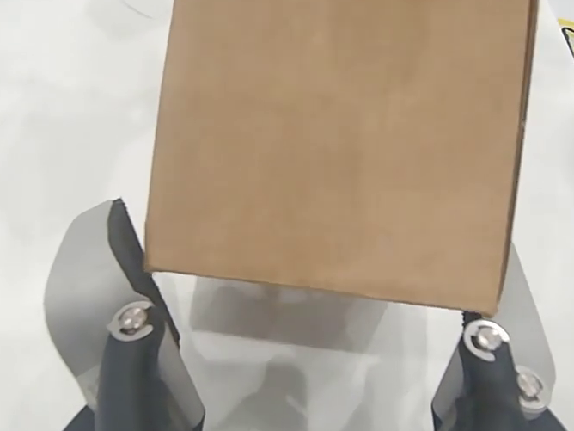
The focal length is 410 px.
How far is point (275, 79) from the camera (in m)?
0.092
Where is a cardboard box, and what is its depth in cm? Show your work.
Position in the image: (351, 46)
Edge pixels: (173, 17), (529, 68)
Apparent size = √((529 − 173)² + (68 − 17)²) = 360 px
Real size ≈ 8.3 cm
Distance = focal length × real size / apparent size = 410 × 8.3 / 360 = 9.5 cm
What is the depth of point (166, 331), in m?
0.085
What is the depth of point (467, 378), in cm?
7.9
